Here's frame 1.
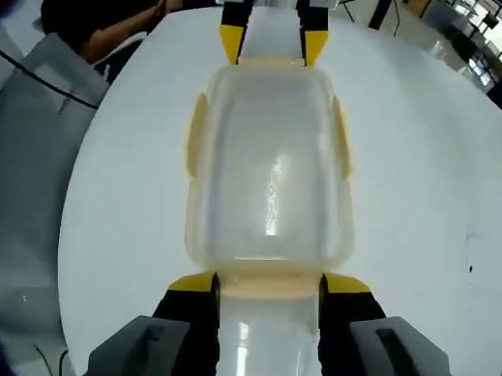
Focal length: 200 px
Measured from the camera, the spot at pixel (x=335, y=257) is 6.7 inches away.
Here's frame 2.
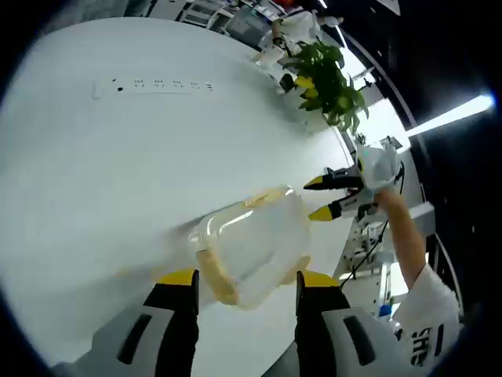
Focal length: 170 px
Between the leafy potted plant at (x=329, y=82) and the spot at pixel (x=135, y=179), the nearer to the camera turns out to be the spot at pixel (x=135, y=179).
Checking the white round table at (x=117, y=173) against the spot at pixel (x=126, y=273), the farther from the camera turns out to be the white round table at (x=117, y=173).
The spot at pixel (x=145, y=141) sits 7.8 inches from the camera.
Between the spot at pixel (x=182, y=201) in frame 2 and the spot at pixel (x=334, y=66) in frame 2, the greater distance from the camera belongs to the spot at pixel (x=334, y=66) in frame 2.
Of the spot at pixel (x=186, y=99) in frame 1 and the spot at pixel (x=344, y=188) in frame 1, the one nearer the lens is the spot at pixel (x=344, y=188) in frame 1.
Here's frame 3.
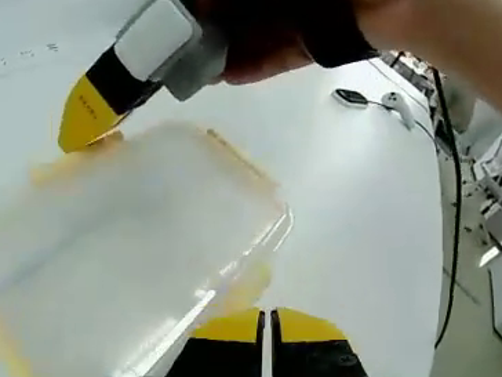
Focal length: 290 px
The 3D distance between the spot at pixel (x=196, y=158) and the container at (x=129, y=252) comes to 4.9 inches.
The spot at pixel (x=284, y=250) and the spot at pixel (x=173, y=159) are 5.2 inches apart.
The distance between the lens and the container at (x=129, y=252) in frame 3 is 7.6 inches.
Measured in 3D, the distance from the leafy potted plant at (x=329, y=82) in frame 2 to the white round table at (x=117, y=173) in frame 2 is 23.0 inches.
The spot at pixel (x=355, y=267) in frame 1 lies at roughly 6.7 inches from the camera.
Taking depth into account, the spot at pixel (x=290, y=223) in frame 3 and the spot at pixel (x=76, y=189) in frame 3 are 7.7 inches apart.
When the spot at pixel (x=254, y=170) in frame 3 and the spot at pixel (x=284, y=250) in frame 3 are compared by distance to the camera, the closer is the spot at pixel (x=284, y=250) in frame 3.
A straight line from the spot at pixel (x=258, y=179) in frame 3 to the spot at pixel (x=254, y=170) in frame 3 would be 0.5 inches long.
